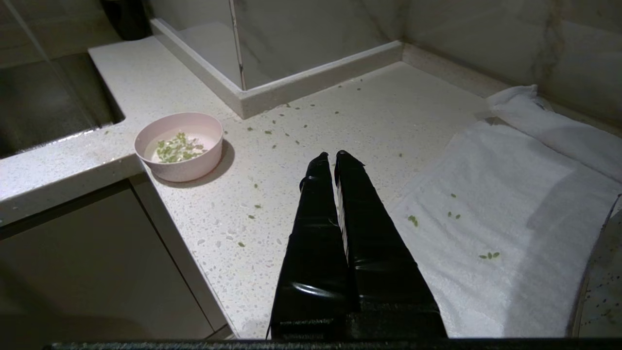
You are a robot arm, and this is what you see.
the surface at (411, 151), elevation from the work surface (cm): 0.0
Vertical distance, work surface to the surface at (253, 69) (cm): 7.3
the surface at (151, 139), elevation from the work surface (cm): 2.5
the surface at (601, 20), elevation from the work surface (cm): 16.2
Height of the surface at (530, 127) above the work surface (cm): 3.4
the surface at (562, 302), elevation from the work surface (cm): 1.5
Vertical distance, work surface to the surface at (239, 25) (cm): 14.5
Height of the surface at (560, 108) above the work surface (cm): 3.5
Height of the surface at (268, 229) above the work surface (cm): 0.0
